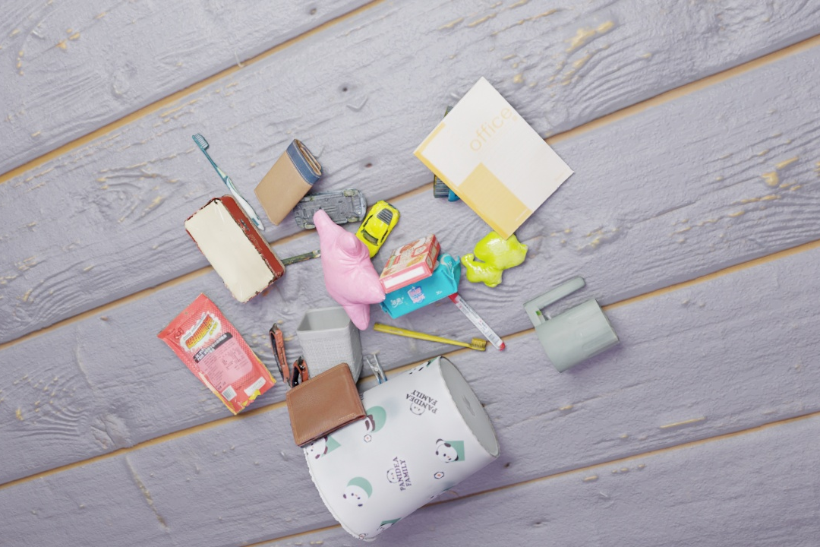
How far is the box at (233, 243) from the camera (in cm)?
114.2
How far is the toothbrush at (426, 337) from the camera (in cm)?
117.2
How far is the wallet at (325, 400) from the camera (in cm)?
110.7
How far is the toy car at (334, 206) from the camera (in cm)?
112.0
